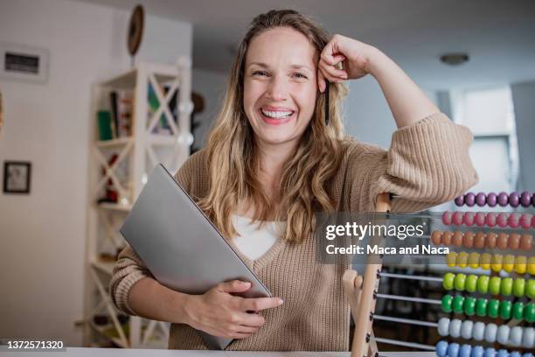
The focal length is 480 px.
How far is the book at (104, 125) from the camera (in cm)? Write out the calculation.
Edges: (103, 109), (105, 140)
Real span ≈ 22.4 cm
Span in pixels = √((105 − 103)² + (140 − 109)²) = 31 px
Distance from the camera = focal length × real span ÷ span in pixels = 480 × 22.4 ÷ 31 = 346.8 cm
